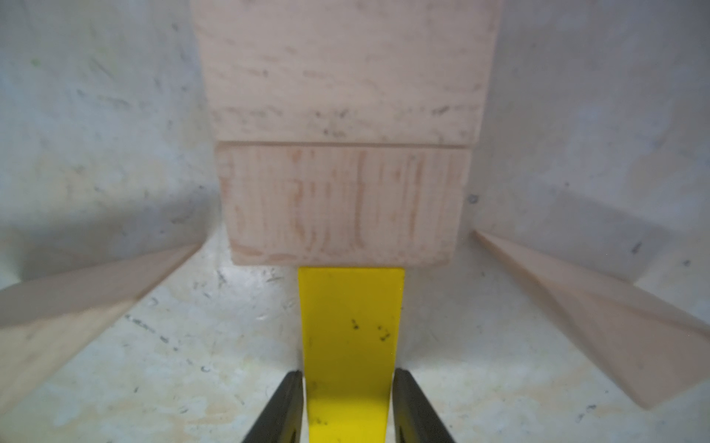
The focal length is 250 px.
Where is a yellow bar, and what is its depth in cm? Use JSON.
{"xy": [351, 299], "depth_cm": 7.1}
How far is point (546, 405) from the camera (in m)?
0.109
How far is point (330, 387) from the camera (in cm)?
8.3
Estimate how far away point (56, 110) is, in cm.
6.4
